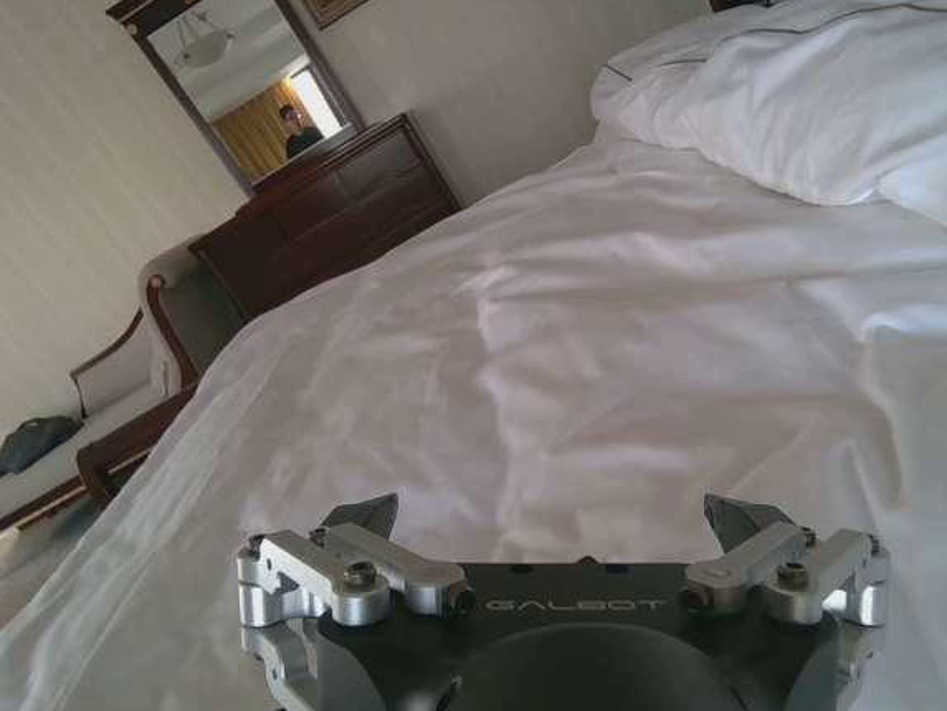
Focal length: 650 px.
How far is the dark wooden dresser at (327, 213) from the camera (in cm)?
304.3
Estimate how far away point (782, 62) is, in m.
0.63
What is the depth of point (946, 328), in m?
0.38
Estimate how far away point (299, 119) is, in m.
3.18
